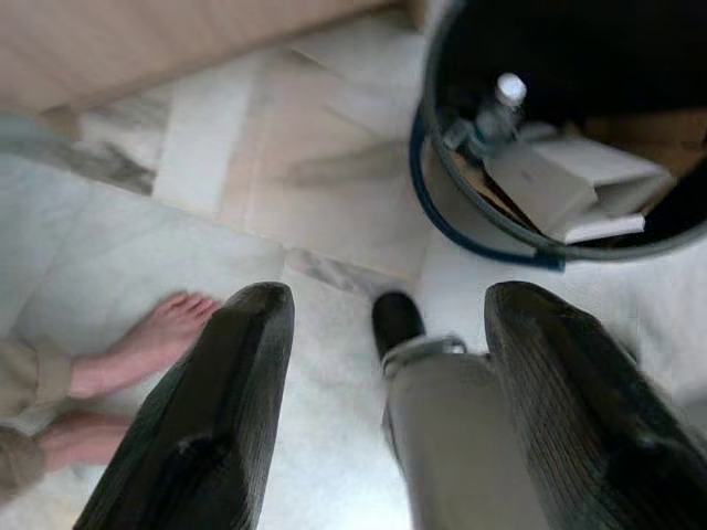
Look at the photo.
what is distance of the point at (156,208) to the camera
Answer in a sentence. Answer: Its depth is about 66.1 cm.
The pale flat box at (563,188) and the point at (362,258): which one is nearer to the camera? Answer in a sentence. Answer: The pale flat box at (563,188) is closer to the camera.
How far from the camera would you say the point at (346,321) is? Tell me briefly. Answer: Looks like 62.3 cm.
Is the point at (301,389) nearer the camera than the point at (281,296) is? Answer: no
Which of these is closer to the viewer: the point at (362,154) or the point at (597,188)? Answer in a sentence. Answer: I'd say the point at (597,188).
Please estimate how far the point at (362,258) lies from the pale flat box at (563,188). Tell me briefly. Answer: Roughly 28.4 cm.
